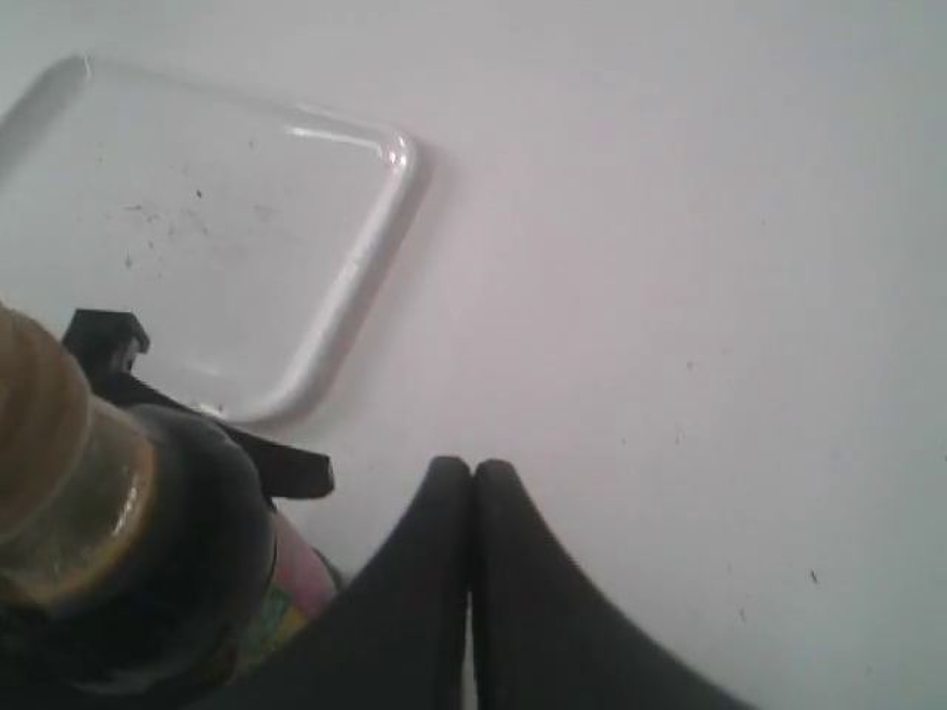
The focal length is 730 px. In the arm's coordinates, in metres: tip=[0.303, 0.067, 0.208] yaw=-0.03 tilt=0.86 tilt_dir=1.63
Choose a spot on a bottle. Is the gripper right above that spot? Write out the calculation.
Bottle: at (135, 577)
Spot straight below the gripper: (511, 637)
Error right in the picture ≈ -0.068 m
Error up in the picture ≈ -0.005 m (measured in the arm's xy plane; from this camera angle, the point appears above the landing spot)
Picture right, in the arm's axes = (cos(yaw), sin(yaw)) = (cos(-0.03), sin(-0.03)) = (1.000, -0.030)
Picture up, in the arm's axes = (-sin(yaw), cos(yaw)) = (0.030, 1.000)
Move = error right × picture right + error up × picture up = -0.068 × (1.000, -0.030) + (-0.005) × (0.030, 1.000) = (-0.068, -0.003) m
Target = tip + move = (0.303, 0.067) + (-0.068, -0.003) = (0.235, 0.064) m
Length of the move = √((-0.068)² + (-0.003)²) = 0.068 m
Lined up (within 0.02 m)? 0.068 ≥ 0.02, so no
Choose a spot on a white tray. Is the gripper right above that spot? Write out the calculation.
White tray: at (357, 265)
Spot straight below the gripper: (511, 637)
Error right in the picture ≈ -0.077 m
Error up in the picture ≈ 0.181 m
Picture right, in the arm's axes = (cos(yaw), sin(yaw)) = (cos(-0.03), sin(-0.03)) = (1.000, -0.030)
Picture up, in the arm's axes = (-sin(yaw), cos(yaw)) = (0.030, 1.000)
Move = error right × picture right + error up × picture up = -0.077 × (1.000, -0.030) + 0.181 × (0.030, 1.000) = (-0.072, 0.183) m
Target = tip + move = (0.303, 0.067) + (-0.072, 0.183) = (0.231, 0.250) m
Length of the move = √((-0.072)² + 0.183²) = 0.197 m
Lined up (within 0.02 m)? 0.197 ≥ 0.02, so no
